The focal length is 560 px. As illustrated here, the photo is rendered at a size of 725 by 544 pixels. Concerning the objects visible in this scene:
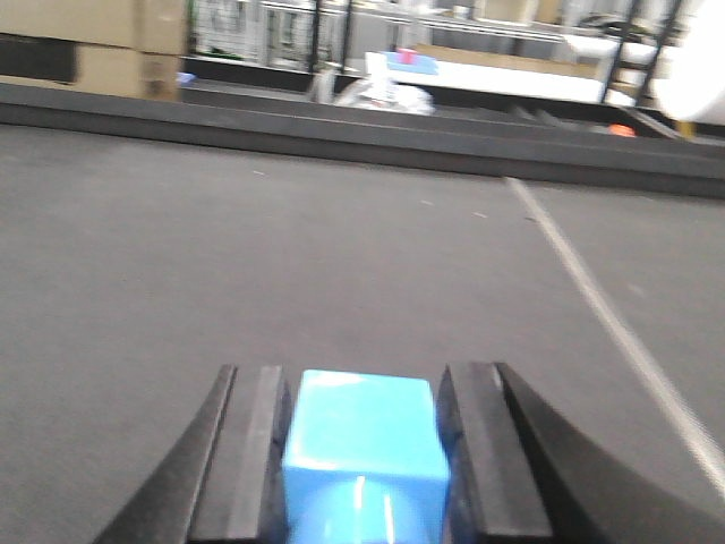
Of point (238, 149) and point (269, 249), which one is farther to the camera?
point (238, 149)

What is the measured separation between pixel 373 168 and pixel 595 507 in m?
1.006

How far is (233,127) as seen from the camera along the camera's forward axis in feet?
3.406

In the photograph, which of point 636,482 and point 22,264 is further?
point 22,264

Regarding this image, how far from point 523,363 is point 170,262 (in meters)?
0.431

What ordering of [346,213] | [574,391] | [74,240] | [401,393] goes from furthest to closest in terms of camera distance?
[346,213]
[74,240]
[574,391]
[401,393]

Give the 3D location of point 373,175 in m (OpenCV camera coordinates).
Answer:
(0.020, -0.146, 1.028)

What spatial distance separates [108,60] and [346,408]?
1.074m

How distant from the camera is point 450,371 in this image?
120 millimetres

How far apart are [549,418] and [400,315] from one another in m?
0.555

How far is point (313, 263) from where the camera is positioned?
2.400 ft

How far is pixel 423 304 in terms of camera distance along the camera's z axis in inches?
26.54

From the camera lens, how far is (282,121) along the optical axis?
3.390 ft

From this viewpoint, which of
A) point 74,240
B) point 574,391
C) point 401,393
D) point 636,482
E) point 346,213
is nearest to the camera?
point 636,482

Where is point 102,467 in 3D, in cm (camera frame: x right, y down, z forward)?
(-19.2, 15.7, 41.9)

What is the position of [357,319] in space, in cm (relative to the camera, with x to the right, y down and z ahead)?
(-0.5, 7.3, 63.1)

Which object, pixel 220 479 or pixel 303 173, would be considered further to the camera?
pixel 303 173

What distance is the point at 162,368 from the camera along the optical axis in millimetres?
525

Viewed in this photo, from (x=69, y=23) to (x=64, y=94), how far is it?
12.2 centimetres

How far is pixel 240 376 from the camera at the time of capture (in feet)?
0.356

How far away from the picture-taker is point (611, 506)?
0.242ft

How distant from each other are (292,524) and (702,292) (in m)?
0.833

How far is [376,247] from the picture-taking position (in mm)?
790
